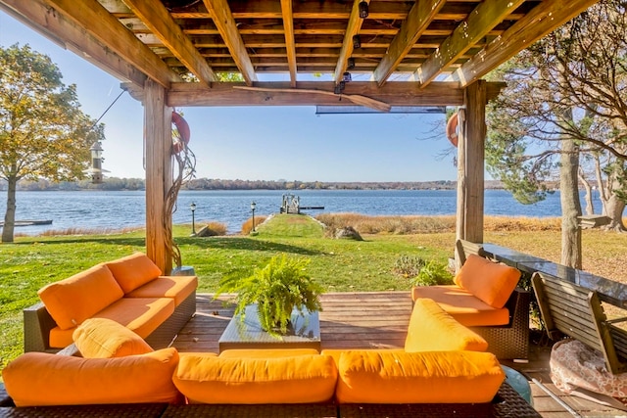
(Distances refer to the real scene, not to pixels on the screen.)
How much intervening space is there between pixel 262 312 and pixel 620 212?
1193 cm

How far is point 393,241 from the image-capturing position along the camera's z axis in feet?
33.2

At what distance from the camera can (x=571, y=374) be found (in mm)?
2342

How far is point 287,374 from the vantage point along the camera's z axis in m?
1.20

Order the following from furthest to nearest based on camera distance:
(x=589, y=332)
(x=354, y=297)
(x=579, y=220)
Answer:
(x=579, y=220)
(x=354, y=297)
(x=589, y=332)

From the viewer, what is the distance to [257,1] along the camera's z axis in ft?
8.66

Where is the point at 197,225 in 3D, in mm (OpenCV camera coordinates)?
(-4873, 699, 14109)

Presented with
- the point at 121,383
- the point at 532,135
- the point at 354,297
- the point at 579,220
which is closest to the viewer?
the point at 121,383

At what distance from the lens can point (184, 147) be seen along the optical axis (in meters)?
4.52

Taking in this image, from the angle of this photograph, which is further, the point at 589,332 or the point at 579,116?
the point at 579,116

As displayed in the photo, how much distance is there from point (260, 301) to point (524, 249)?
29.3ft

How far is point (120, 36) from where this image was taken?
2.89 metres

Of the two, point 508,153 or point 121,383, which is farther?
point 508,153

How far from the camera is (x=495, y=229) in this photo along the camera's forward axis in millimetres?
13617

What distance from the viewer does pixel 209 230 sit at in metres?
11.6

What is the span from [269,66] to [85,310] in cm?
316

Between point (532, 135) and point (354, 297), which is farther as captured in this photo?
point (532, 135)

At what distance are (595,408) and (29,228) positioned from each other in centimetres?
1549

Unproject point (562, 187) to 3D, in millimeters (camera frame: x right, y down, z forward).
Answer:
(5007, -433, 6750)

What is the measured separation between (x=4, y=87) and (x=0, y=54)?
2.70 feet

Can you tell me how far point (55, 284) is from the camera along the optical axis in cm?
243

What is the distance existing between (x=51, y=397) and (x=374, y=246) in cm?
769

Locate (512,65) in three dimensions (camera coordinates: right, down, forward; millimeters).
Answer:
(3072, -2219, 5180)
